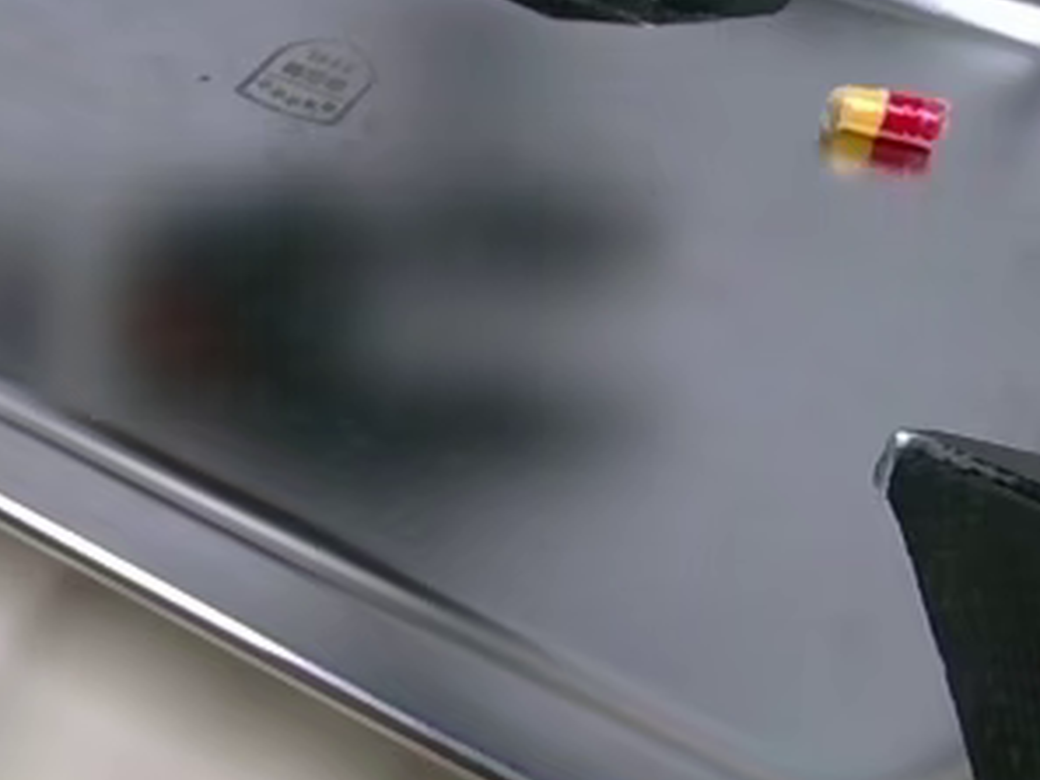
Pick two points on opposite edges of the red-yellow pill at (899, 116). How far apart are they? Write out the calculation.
True size ~ 1.9 cm
Opposite edges: (828, 108), (943, 122)
Apparent size = sqrt((943 - 828)**2 + (122 - 108)**2) = 116 px
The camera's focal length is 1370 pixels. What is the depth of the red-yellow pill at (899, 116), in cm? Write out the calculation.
Depth = focal length * true size / apparent size = 1370 * 1.9 / 116 = 22.4 cm
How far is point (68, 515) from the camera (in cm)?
15.1
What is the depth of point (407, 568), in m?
0.17
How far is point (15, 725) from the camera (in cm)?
15.7
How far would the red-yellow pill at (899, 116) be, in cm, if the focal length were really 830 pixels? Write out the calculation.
Depth = focal length * true size / apparent size = 830 * 1.9 / 116 = 13.6 cm
